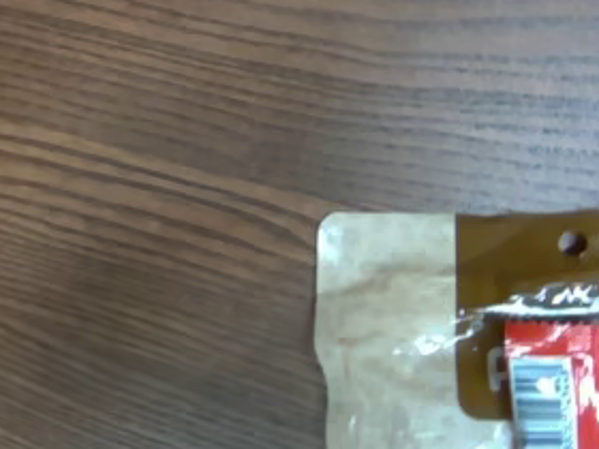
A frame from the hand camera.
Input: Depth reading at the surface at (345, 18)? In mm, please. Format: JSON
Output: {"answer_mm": 237}
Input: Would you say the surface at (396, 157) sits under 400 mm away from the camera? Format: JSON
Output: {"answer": true}
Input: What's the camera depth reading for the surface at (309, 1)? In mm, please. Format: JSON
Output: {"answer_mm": 238}
